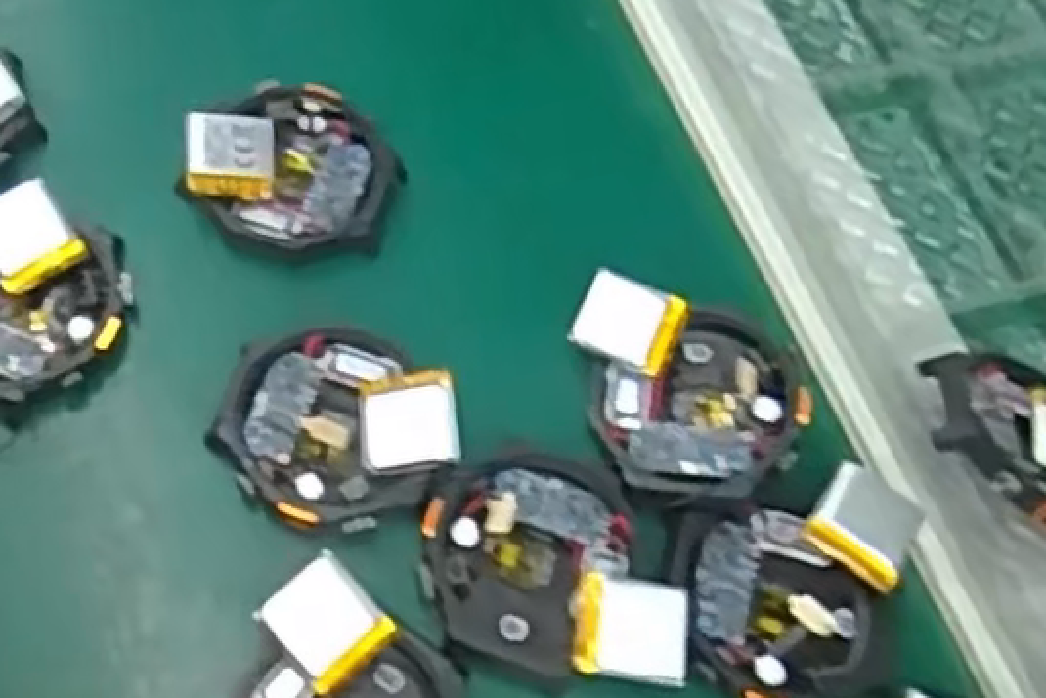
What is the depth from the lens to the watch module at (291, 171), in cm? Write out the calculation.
Edge pixels: (179, 178), (404, 178)
True span parallel to the image plane ≈ 5.8 cm
Span in pixels = 404 − 179 = 225 px
Focal length ≈ 1300 px
Depth = focal length × true span ÷ span in pixels = 1300 × 5.8 ÷ 225 = 33.5 cm
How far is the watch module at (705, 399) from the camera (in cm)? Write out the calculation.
Edge pixels: (591, 395), (810, 395)
True span parallel to the image plane ≈ 5.2 cm
Span in pixels = 810 − 591 = 219 px
Depth = focal length × true span ÷ span in pixels = 1300 × 5.2 ÷ 219 = 30.9 cm
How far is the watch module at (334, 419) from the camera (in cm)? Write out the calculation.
Edge pixels: (206, 436), (461, 436)
True span parallel to the image plane ≈ 5.9 cm
Span in pixels = 461 − 206 = 255 px
Depth = focal length × true span ÷ span in pixels = 1300 × 5.9 ÷ 255 = 30.1 cm
